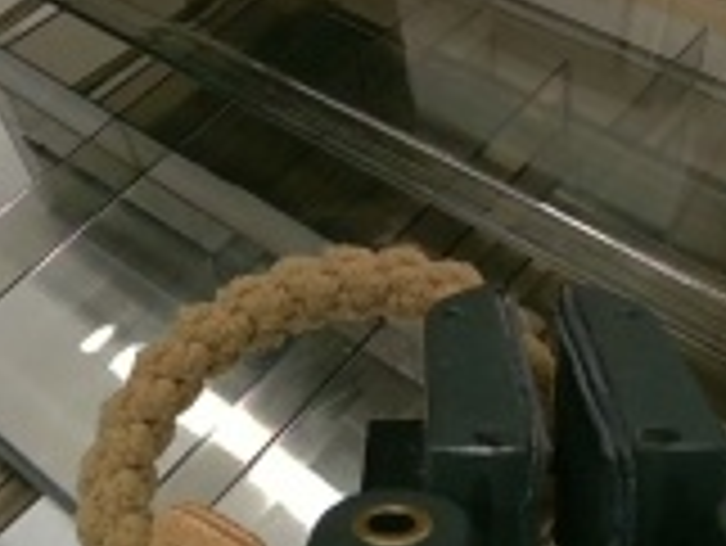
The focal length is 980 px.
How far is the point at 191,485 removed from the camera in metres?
0.257

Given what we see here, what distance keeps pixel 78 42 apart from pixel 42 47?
11 millimetres

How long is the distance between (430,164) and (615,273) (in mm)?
39

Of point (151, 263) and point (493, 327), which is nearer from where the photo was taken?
point (493, 327)

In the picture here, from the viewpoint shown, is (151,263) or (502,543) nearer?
(502,543)

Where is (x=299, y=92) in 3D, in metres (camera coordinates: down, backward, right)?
(-0.034, -0.188, -0.011)

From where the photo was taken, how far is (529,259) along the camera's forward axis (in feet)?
0.530

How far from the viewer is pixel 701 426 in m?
0.076

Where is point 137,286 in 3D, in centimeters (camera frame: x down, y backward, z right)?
(0.4, -30.5, -6.8)

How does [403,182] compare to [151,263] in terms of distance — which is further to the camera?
[151,263]

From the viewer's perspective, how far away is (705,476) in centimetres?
7.4

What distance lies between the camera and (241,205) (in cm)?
20.7

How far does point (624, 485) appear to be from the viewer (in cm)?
7.4

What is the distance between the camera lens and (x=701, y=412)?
3.08 inches

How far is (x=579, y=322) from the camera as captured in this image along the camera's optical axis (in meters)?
0.100

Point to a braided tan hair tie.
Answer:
(164, 417)

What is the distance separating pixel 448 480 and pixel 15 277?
0.260 meters

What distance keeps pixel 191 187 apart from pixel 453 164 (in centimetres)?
7.1
